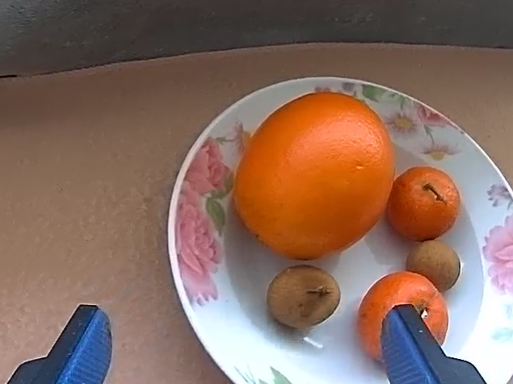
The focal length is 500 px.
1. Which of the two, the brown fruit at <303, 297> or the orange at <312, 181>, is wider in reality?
The orange
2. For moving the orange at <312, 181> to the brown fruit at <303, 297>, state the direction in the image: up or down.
Down
